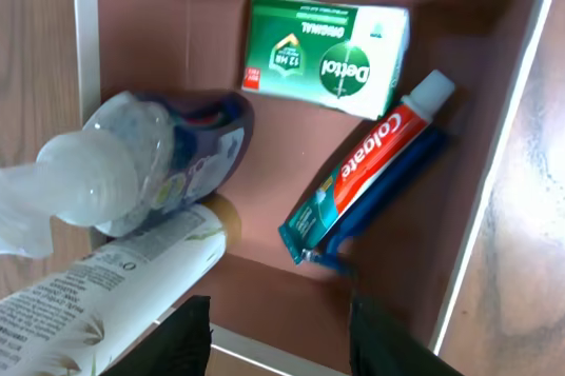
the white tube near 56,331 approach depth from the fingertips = 0.9 inches
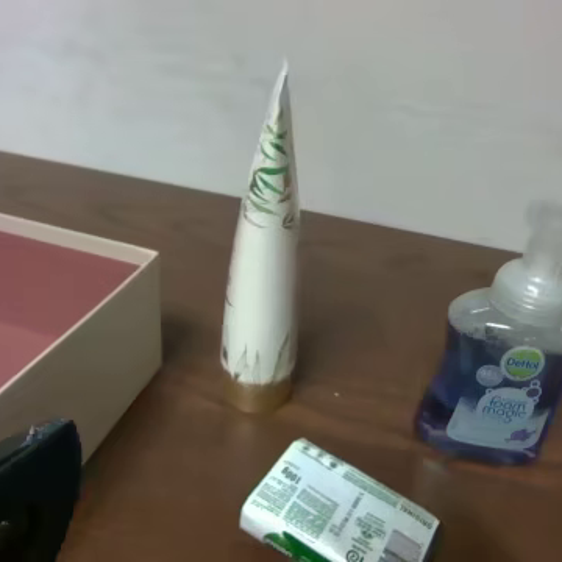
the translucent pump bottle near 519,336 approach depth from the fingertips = 6.3 inches
